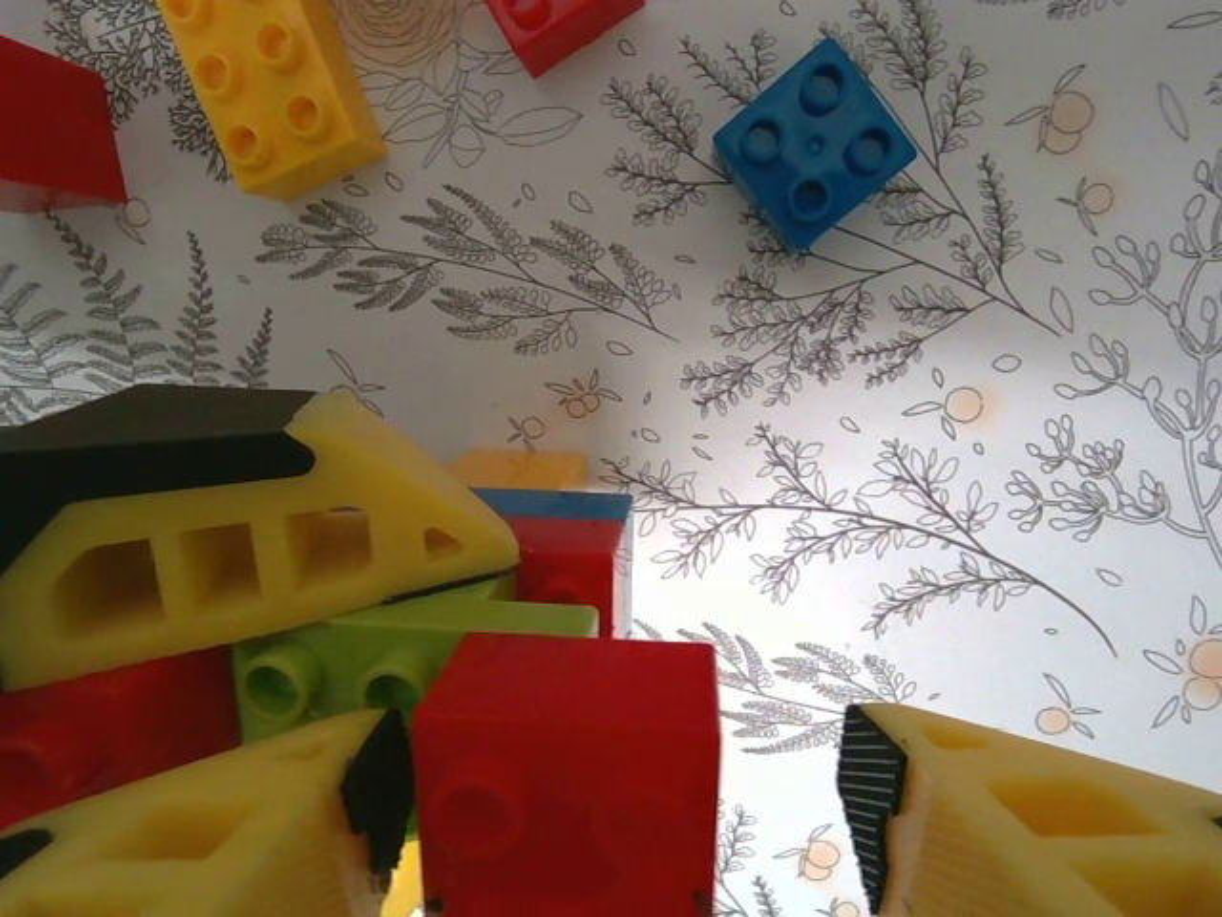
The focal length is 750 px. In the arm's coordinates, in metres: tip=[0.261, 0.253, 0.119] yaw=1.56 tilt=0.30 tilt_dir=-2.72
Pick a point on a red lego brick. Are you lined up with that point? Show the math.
Red lego brick: pixel (566, 753)
Spot straight below the gripper: (626, 742)
Gap right in the picture: about -0.004 m
Gap up in the picture: about 0.009 m
Picture right, in the arm's axes = (cos(yaw), sin(yaw)) = (cos(1.56), sin(1.56)) = (0.011, 1.000)
Picture up, in the arm's axes = (-sin(yaw), cos(yaw)) = (-1.000, 0.011)
Move = gap right * picture right + gap up * picture up = -0.004 * (0.011, 1.000) + 0.009 * (-1.000, 0.011) = (-0.009, -0.004) m
New position = tip + move = (0.261, 0.253) + (-0.009, -0.004) = (0.252, 0.249) m
Length of the move = sqrt((-0.009)^2 + (-0.004)^2) = 0.010 m
Lined up (within 0.02 m)? 0.010 < 0.02, so yes
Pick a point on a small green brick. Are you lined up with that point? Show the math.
Small green brick: pixel (371, 658)
Spot straight below the gripper: (626, 742)
Gap right in the picture: about -0.033 m
Gap up in the picture: about 0.010 m
Picture right, in the arm's axes = (cos(yaw), sin(yaw)) = (cos(1.56), sin(1.56)) = (0.011, 1.000)
Picture up, in the arm's axes = (-sin(yaw), cos(yaw)) = (-1.000, 0.011)
Move = gap right * picture right + gap up * picture up = -0.033 * (0.011, 1.000) + 0.010 * (-1.000, 0.011) = (-0.010, -0.033) m
New position = tip + move = (0.261, 0.253) + (-0.010, -0.033) = (0.251, 0.220) m
Length of the move = sqrt((-0.010)^2 + (-0.033)^2) = 0.034 m
Lined up (within 0.02 m)? 0.034 >= 0.02, so no
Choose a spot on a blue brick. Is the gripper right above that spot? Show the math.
Blue brick: pixel (816, 144)
Spot straight below the gripper: (626, 742)
Gap right in the picture: about 0.032 m
Gap up in the picture: about 0.089 m
Picture right, in the arm's axes = (cos(yaw), sin(yaw)) = (cos(1.56), sin(1.56)) = (0.011, 1.000)
Picture up, in the arm's axes = (-sin(yaw), cos(yaw)) = (-1.000, 0.011)
Move = gap right * picture right + gap up * picture up = 0.032 * (0.011, 1.000) + 0.089 * (-1.000, 0.011) = (-0.089, 0.033) m
New position = tip + move = (0.261, 0.253) + (-0.089, 0.033) = (0.172, 0.286) m
Length of the move = sqrt((-0.089)^2 + 0.033^2) = 0.095 m
Lined up (within 0.02 m)? 0.095 >= 0.02, so no
